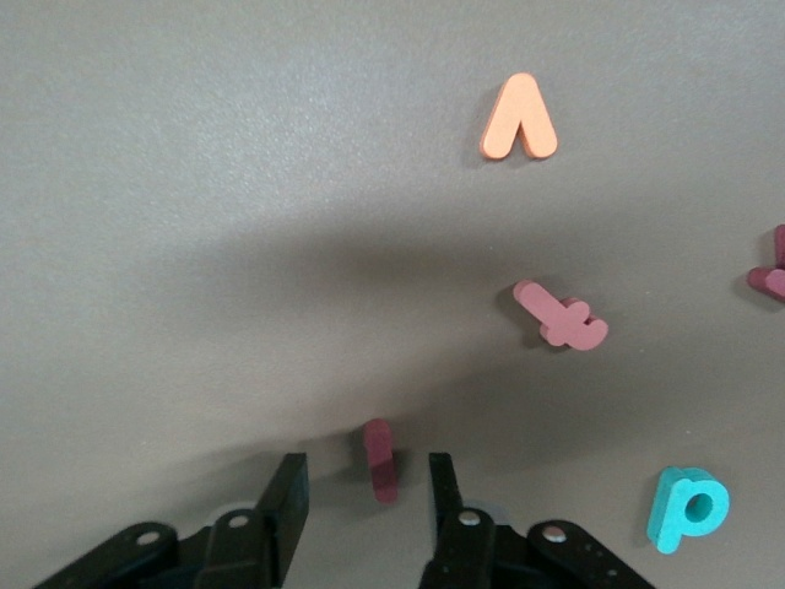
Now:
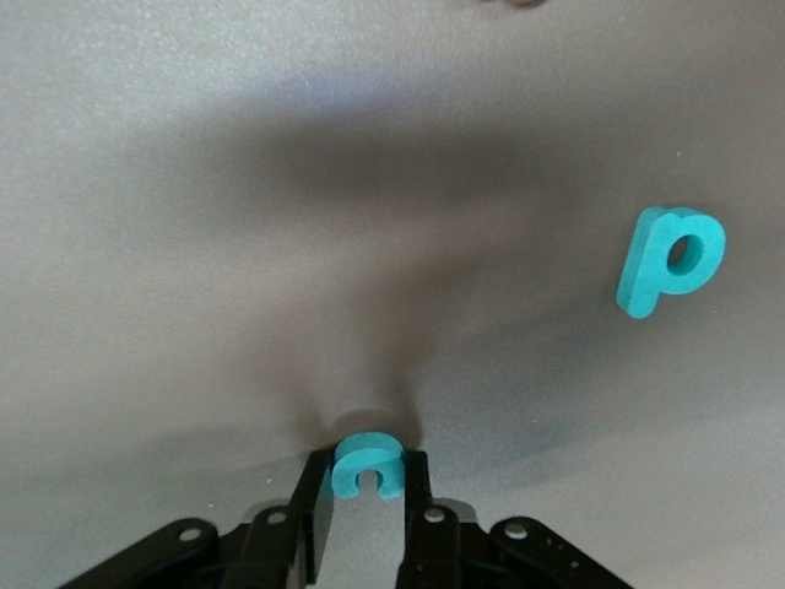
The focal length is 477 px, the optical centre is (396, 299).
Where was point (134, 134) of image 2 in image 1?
[307, 420]
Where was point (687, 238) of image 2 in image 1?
[699, 495]
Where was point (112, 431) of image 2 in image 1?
out of view
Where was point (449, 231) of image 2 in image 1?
[520, 484]
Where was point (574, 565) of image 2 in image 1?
on the gripper
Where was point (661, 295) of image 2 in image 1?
[683, 536]
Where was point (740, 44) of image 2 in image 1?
[724, 365]
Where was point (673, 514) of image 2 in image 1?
out of view
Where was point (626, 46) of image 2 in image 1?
[646, 366]
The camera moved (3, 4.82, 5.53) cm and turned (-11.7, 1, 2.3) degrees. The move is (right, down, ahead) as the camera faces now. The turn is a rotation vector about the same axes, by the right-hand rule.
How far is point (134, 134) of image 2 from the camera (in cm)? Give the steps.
Same point in image 1: (307, 420)
Lens distortion: small
Corrected for the turn = (307, 420) rotated by (11.7, -1, -2.3) degrees = (304, 324)
Parallax in y = 324 - 134 = 190 px
Pixels from centre = 324 - 299 = 25 px
Depth = (focal length * move down - pixels from centre * move ahead) / parallax = (477 * 4.82 - 25 * 5.53) / 190 = (2299.14 - 138.25) / 190 = 2160.89 / 190 = 11.4 cm
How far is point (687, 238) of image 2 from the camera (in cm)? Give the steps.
Same point in image 1: (699, 495)
Lens distortion: small
Corrected for the turn = (699, 495) rotated by (11.7, -1, -2.3) degrees = (676, 376)
Parallax in y = 376 - 238 = 138 px
Pixels from centre = 376 - 299 = 77 px
Depth = (focal length * move down - pixels from centre * move ahead) / parallax = (477 * 4.82 - 77 * 5.53) / 138 = (2299.14 - 425.81) / 138 = 1873.33 / 138 = 13.6 cm
